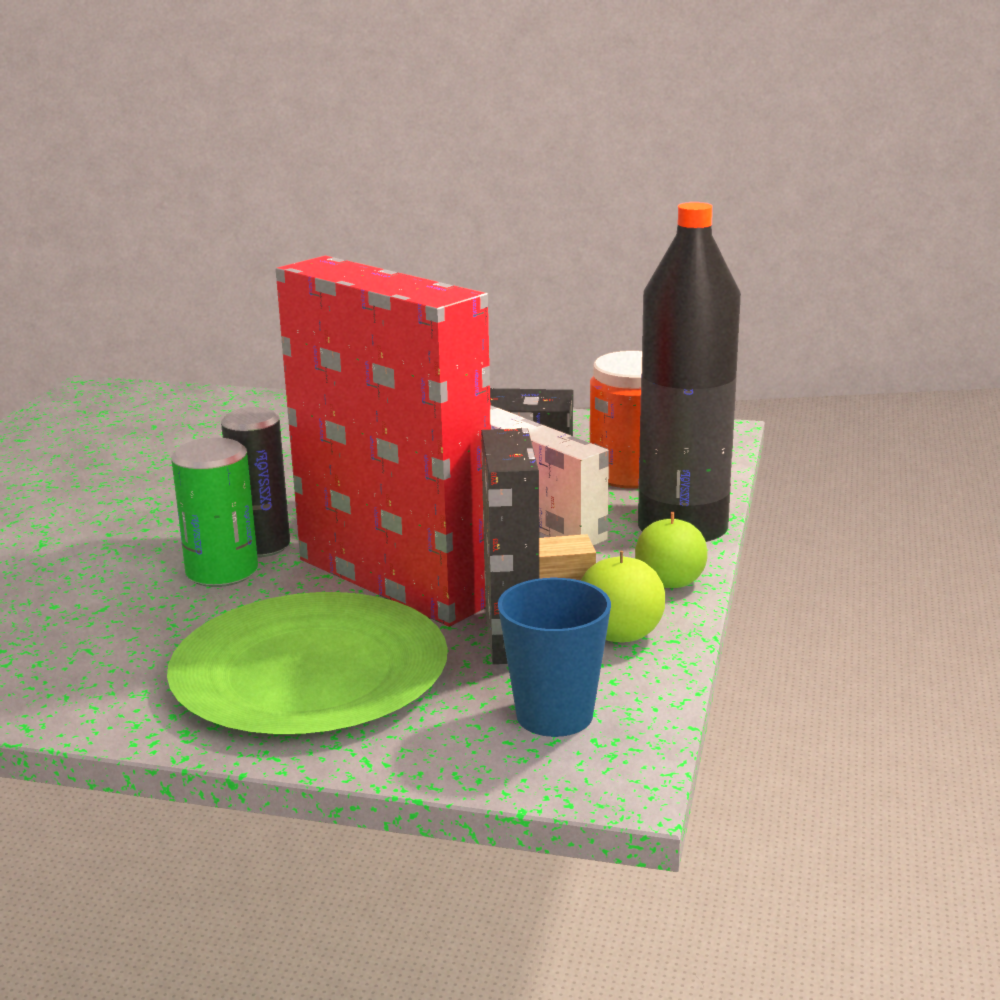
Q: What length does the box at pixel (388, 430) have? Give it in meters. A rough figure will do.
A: 0.3 m
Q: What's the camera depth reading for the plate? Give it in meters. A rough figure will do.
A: 1.1 m
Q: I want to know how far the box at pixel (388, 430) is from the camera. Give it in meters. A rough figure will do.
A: 1.2 m
